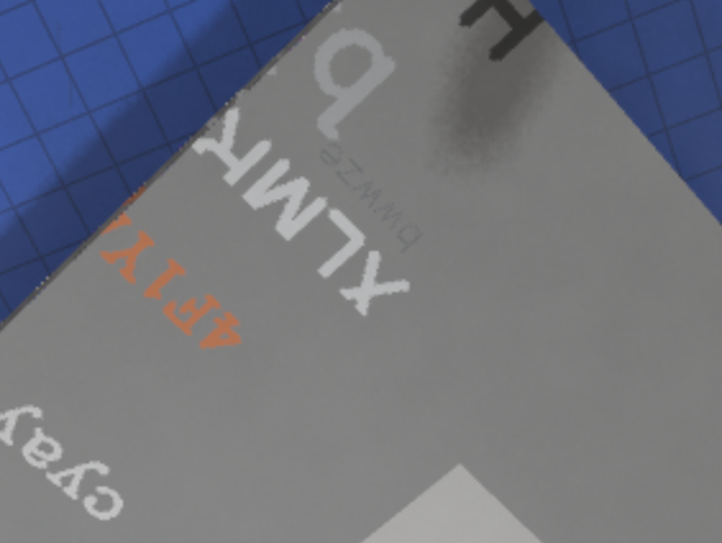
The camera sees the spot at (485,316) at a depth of 17.6 centimetres.
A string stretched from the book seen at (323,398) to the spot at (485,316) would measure 3.1 centimetres.
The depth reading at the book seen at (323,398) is 18.1 centimetres.
